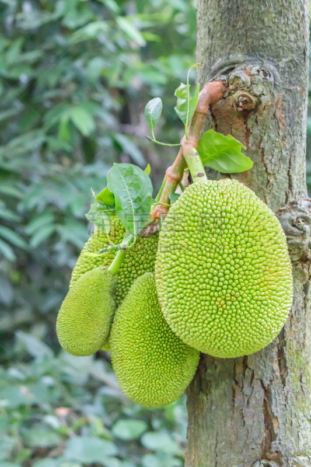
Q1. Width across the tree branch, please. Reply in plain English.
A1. 31 mm, roughly.

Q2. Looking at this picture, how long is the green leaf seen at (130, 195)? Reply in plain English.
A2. 123 mm.

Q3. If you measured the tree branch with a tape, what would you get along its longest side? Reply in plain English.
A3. I'd put the tree branch at 272 mm.

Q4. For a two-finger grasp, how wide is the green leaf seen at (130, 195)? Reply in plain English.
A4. Best guess: 64 mm.

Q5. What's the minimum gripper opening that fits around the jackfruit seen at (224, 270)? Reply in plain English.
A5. About 213 mm, judging by the image.

